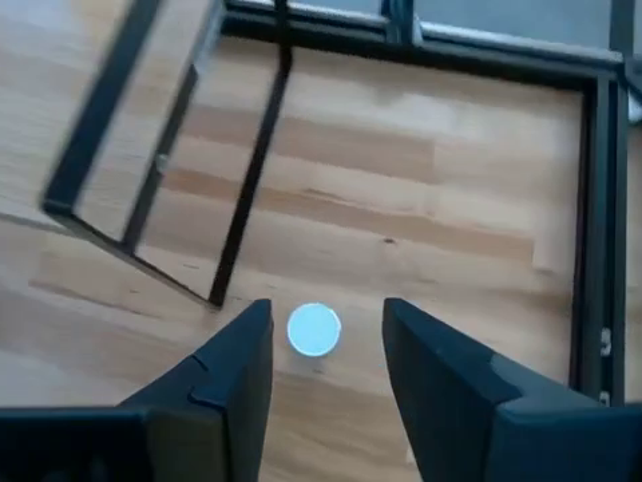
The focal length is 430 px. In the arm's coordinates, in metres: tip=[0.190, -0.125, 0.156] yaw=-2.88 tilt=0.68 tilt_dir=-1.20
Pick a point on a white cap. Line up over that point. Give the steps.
White cap: at (313, 320)
Where the gripper would land: (336, 348)
Error right in the image ≈ -0.011 m
Error up in the image ≈ 0.013 m
Image right, in the arm's axes = (cos(yaw), sin(yaw)) = (cos(-2.88), sin(-2.88)) = (-0.966, -0.259)
Image up, in the arm's axes = (-sin(yaw), cos(yaw)) = (0.259, -0.966)
Move = error right × image right + error up × image up = -0.011 × (-0.966, -0.259) + 0.013 × (0.259, -0.966) = (0.014, -0.010) m
Target = tip + move = (0.190, -0.125) + (0.014, -0.010) = (0.204, -0.135) m
Length of the move = √(0.014² + (-0.010)²) = 0.017 m
Lined up before the move (within 0.02 m)? 0.017 < 0.02, so yes
